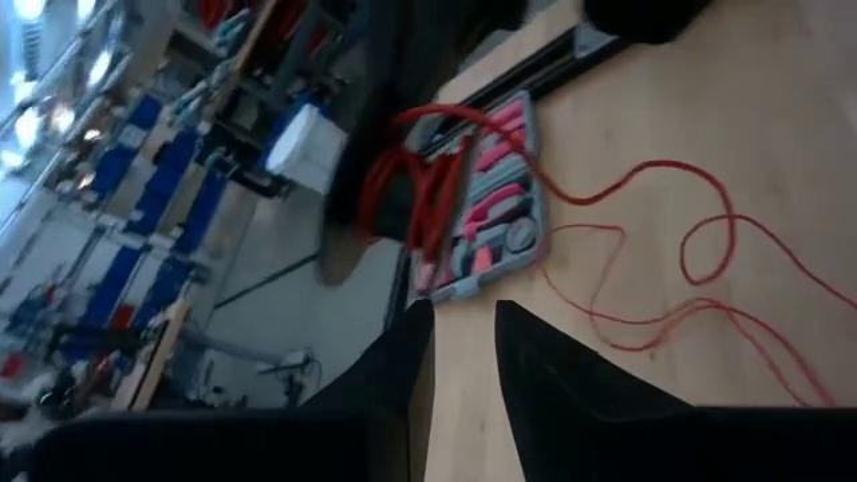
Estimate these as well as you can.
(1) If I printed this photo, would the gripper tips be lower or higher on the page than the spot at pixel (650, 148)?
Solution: In the photo, the gripper tips appear lower than the spot at pixel (650, 148).
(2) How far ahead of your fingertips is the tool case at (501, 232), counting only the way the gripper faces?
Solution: Projected onto the approach axis, the distance from the fingertips to the tool case at (501, 232) comes to 36.9 cm.
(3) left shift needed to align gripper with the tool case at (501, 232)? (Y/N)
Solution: N
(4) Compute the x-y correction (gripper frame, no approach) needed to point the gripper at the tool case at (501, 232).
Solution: The alignment correction needed for the tool case at (501, 232) in the end effector's frame is 6.8 cm to the right and 9.9 cm down.
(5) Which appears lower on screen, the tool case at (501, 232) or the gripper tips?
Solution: In the photo, the gripper tips appear lower than the tool case at (501, 232).
